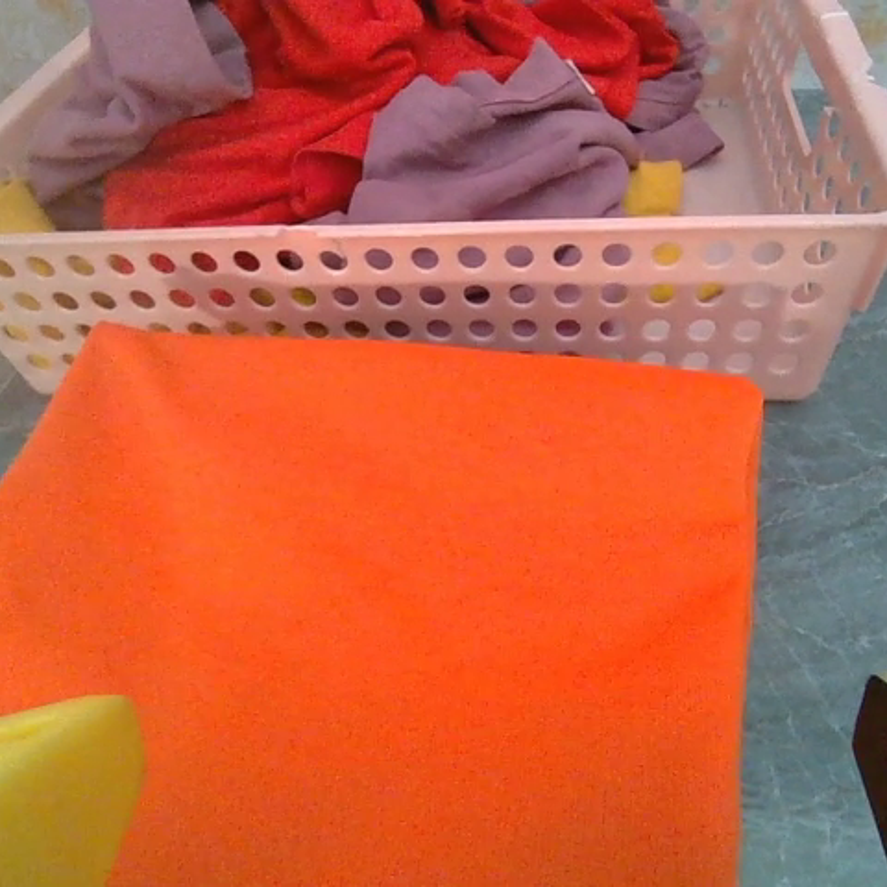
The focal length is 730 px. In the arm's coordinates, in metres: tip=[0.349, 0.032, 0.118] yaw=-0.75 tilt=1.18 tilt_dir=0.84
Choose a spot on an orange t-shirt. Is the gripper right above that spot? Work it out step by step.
Orange t-shirt: pixel (403, 612)
Spot straight below the gripper: (512, 822)
Error right in the picture: about -0.024 m
Error up in the picture: about 0.045 m
Picture right, in the arm's axes = (cos(yaw), sin(yaw)) = (cos(-0.75), sin(-0.75)) = (0.732, -0.682)
Picture up, in the arm's axes = (-sin(yaw), cos(yaw)) = (0.682, 0.732)
Move = error right * picture right + error up * picture up = -0.024 * (0.732, -0.682) + 0.045 * (0.682, 0.732) = (0.013, 0.049) m
Goal = tip + move = (0.349, 0.032) + (0.013, 0.049) = (0.362, 0.081) m
Distance to move = sqrt(0.013^2 + 0.049^2) = 0.051 m
Lined up (within 0.02 m)? 0.051 >= 0.02, so no
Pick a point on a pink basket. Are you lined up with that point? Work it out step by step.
Pink basket: pixel (457, 278)
Spot straight below the gripper: (512, 822)
Error right in the picture: about -0.014 m
Error up in the picture: about 0.155 m
Picture right, in the arm's axes = (cos(yaw), sin(yaw)) = (cos(-0.75), sin(-0.75)) = (0.732, -0.682)
Picture up, in the arm's axes = (-sin(yaw), cos(yaw)) = (0.682, 0.732)
Move = error right * picture right + error up * picture up = -0.014 * (0.732, -0.682) + 0.155 * (0.682, 0.732) = (0.095, 0.123) m
Goal = tip + move = (0.349, 0.032) + (0.095, 0.123) = (0.444, 0.155) m
Distance to move = sqrt(0.095^2 + 0.123^2) = 0.155 m
Lined up (within 0.02 m)? 0.155 >= 0.02, so no
